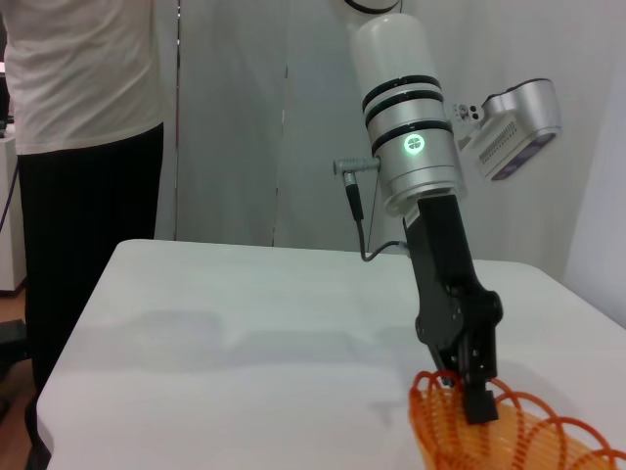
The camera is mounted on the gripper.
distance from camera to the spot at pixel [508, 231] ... 108.3 cm
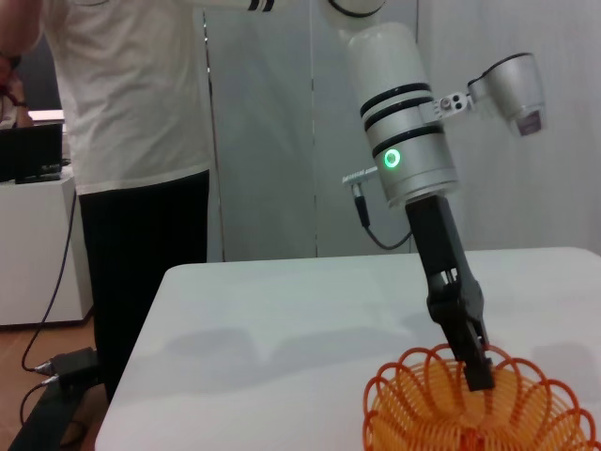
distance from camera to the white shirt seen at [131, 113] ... 98.1 cm
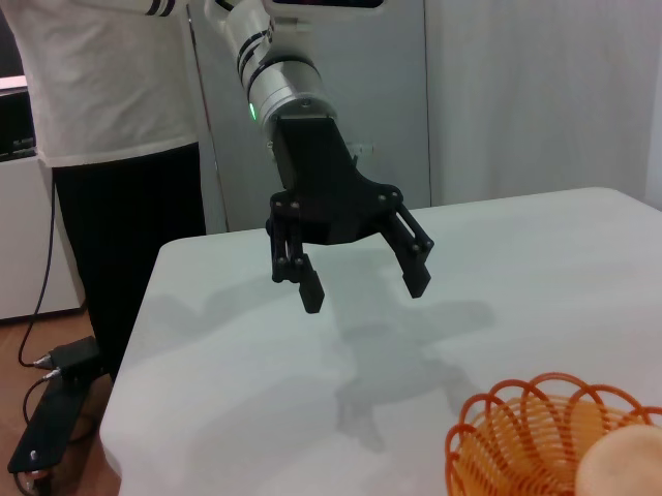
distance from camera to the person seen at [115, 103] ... 97.8 cm
